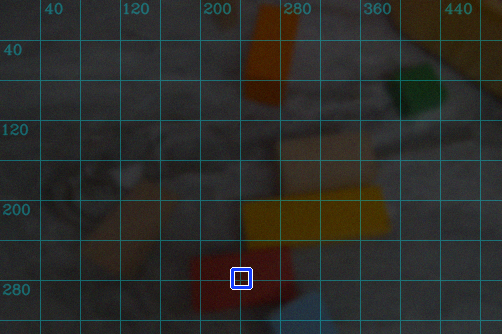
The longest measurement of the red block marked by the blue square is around 0.06 metres.
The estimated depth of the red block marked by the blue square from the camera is 0.21 metres.
